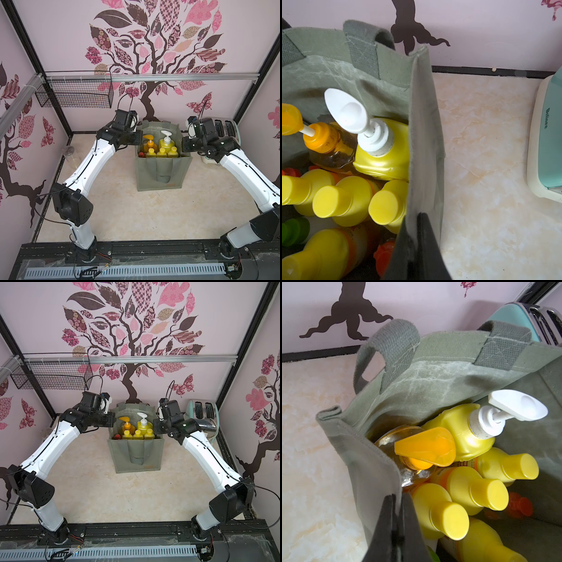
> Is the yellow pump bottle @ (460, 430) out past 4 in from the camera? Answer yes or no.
yes
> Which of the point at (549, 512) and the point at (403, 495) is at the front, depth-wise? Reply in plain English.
That's the point at (403, 495).
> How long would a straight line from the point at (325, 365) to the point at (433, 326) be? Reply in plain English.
Straight line: 14.6 in.
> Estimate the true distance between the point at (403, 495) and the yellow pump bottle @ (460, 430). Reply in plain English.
~5.3 in
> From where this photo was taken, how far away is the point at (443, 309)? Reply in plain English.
Around 19.4 in.
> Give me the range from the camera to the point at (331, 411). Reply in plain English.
I'd say 3.4 in.
